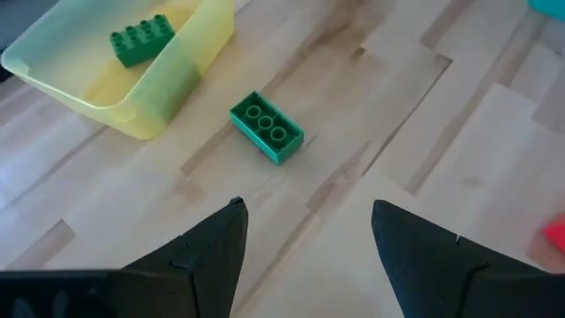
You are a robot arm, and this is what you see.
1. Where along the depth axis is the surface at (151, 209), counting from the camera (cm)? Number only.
24.2
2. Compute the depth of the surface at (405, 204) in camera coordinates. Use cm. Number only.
23.6
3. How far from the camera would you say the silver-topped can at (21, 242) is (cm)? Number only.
Can't see any silver-topped can
